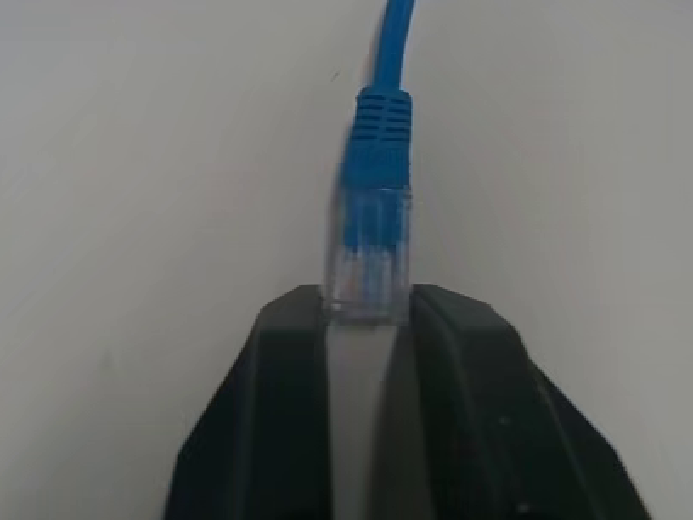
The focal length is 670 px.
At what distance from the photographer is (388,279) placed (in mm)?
98

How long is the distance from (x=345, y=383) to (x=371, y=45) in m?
0.07

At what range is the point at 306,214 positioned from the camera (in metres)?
0.11

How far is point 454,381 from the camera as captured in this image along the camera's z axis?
7.2cm

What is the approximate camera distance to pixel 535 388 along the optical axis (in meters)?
0.07

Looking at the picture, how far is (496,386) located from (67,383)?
0.202ft

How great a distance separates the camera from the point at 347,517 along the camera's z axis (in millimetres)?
85

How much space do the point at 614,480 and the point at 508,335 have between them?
18 mm

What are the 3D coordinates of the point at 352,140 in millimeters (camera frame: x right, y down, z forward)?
(1, -19, 104)

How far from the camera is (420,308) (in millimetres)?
89

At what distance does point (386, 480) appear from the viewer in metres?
0.09

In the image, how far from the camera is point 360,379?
96 mm

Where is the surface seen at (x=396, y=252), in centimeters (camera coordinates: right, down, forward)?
(0.7, -0.1, 9.9)

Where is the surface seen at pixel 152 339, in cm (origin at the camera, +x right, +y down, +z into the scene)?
(-2.9, 1.2, 9.9)

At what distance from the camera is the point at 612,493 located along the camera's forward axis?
0.06m
